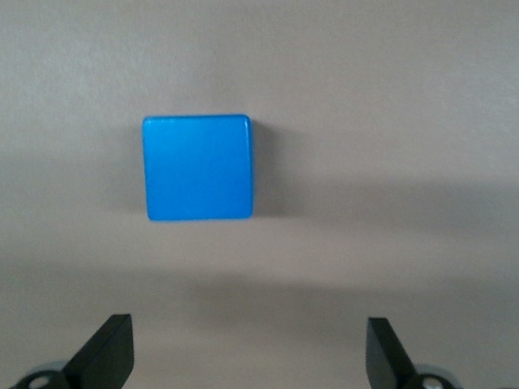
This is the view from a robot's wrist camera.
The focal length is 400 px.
The distance from the gripper fingertips to the blue block is what in m? Leave out the unit. 0.080
